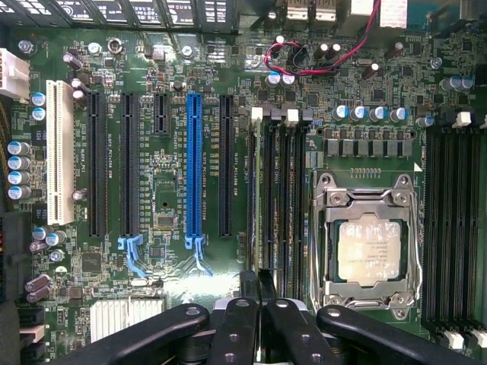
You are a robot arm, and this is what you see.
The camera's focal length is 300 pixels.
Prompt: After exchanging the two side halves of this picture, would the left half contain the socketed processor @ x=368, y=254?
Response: yes

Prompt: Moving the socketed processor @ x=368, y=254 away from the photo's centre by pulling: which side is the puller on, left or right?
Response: right

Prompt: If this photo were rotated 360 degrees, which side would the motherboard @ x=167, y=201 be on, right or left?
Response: left

